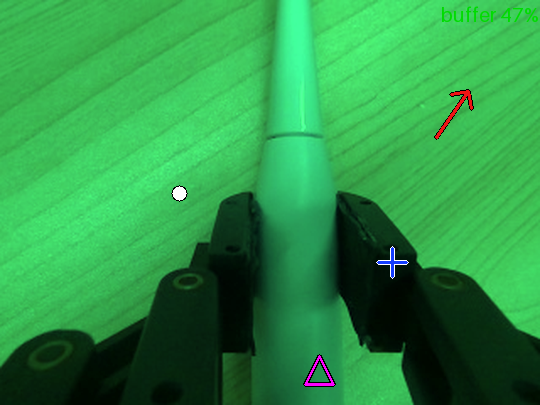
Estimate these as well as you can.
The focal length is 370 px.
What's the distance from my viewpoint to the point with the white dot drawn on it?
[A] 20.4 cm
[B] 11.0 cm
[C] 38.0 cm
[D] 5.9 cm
B
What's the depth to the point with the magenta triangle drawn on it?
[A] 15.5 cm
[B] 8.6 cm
B
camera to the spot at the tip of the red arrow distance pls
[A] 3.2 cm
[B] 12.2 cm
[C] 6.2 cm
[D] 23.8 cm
B
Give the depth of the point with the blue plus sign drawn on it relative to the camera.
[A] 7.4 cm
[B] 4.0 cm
A
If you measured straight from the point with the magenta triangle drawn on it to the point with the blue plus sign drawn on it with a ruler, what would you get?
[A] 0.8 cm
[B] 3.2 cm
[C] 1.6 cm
B
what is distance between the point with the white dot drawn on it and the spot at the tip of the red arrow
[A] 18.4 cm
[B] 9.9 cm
B
